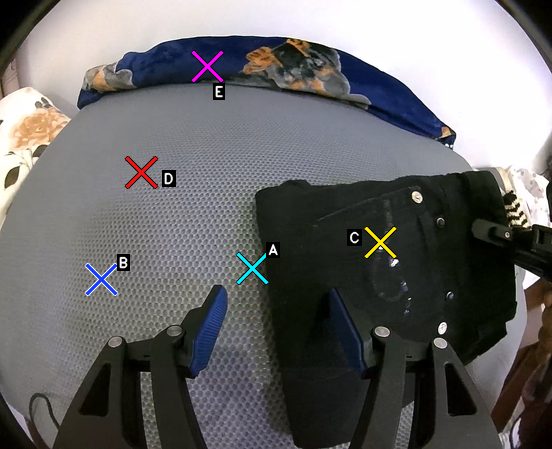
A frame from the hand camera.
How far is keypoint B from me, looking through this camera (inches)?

5.2

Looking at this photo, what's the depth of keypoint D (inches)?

7.9

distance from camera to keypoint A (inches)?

6.7

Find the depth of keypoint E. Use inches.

11.9

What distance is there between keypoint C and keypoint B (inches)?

8.9

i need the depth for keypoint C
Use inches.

5.7

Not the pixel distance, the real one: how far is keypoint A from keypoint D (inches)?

6.7

